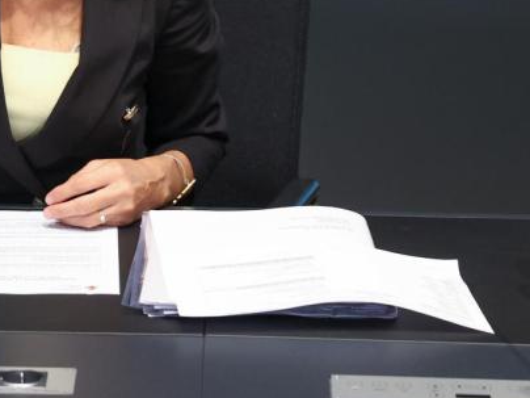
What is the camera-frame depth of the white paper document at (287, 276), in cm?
345.7
